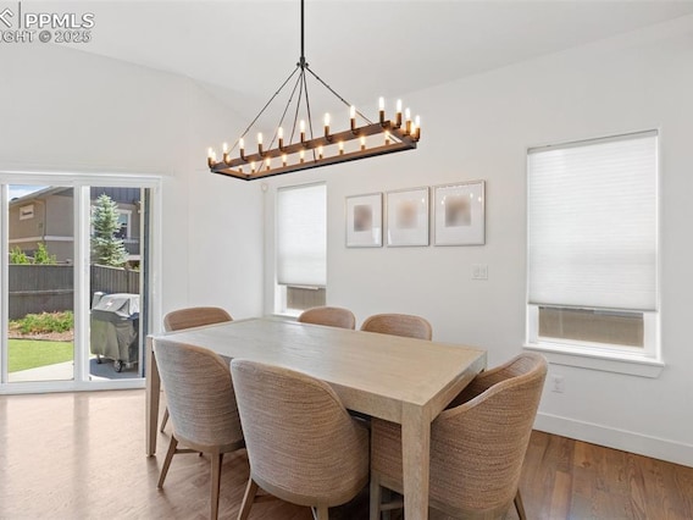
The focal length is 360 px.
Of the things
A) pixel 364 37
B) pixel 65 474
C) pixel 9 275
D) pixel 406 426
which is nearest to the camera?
pixel 406 426

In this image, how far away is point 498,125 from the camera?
300cm

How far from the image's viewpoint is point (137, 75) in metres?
3.53

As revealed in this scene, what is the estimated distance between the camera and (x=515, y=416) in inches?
52.9

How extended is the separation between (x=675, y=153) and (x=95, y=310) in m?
4.87

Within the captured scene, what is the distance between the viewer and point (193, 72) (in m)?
3.58

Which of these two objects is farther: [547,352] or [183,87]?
[183,87]

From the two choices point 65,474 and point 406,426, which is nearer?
point 406,426

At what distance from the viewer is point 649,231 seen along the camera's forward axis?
8.19 ft

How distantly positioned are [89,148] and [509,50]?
3.76 meters

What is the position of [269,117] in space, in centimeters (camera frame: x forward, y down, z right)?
(422, -166, -91)

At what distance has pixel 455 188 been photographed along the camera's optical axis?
318cm

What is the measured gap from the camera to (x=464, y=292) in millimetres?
3136

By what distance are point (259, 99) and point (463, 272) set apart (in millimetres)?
2731

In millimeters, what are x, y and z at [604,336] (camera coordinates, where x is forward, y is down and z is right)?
(2719, 552, 1861)

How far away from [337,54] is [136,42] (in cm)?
180

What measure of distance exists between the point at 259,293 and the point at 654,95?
394 cm

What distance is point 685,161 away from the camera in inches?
93.6

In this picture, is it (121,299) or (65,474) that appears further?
(121,299)

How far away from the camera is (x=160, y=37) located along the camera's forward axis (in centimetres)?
304

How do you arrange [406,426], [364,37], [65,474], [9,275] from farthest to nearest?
[9,275]
[364,37]
[65,474]
[406,426]

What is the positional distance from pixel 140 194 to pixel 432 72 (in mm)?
3007

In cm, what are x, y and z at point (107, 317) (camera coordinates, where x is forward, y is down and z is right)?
(356, 58, -240)
